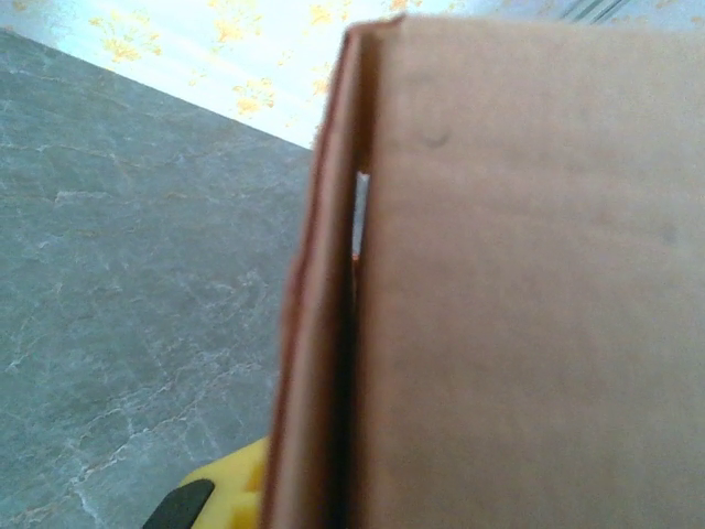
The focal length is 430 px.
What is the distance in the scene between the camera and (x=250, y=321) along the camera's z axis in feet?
1.064

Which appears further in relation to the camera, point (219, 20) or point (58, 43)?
point (219, 20)

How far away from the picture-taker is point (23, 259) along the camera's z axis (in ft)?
0.740

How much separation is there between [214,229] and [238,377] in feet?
0.422

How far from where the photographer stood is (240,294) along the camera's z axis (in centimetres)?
33.3

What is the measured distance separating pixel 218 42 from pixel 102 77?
10.7 cm

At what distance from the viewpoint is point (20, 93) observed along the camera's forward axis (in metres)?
0.287

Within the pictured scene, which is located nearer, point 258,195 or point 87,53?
point 87,53

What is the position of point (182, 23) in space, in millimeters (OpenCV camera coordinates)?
(-142, -208, 370)

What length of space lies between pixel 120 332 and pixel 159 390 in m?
0.040

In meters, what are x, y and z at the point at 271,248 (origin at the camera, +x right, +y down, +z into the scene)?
(-0.070, -0.016, 0.400)

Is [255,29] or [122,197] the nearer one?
[122,197]

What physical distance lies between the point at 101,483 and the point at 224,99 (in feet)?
1.263

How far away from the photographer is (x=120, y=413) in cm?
21.7

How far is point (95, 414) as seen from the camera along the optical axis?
208 millimetres

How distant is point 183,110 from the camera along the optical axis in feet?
1.388

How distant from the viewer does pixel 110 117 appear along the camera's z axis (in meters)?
0.340

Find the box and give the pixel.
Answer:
(529, 287)
